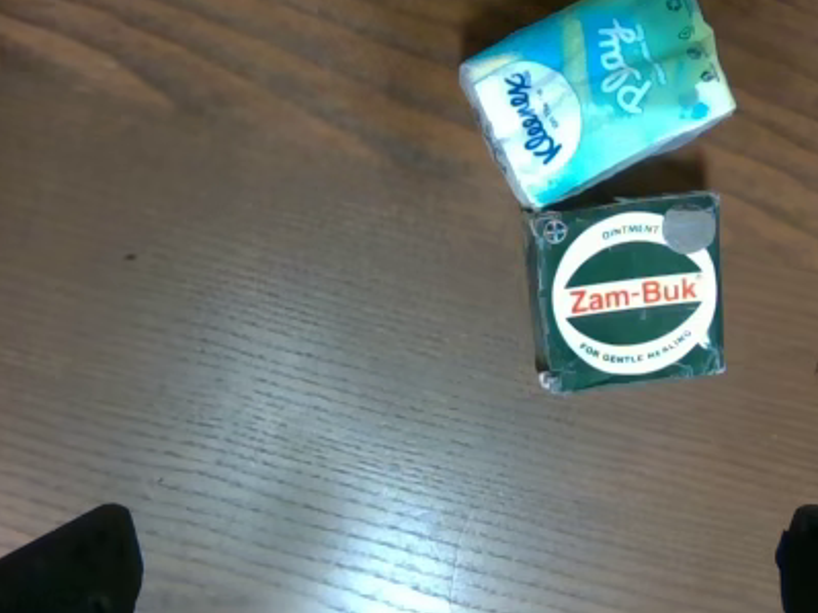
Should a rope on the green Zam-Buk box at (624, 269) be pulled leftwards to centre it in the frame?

Yes.

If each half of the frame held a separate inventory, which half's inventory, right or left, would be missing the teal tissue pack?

Left.

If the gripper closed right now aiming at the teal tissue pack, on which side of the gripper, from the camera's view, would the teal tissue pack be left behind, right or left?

Right.

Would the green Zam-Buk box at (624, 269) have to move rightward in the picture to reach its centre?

No.

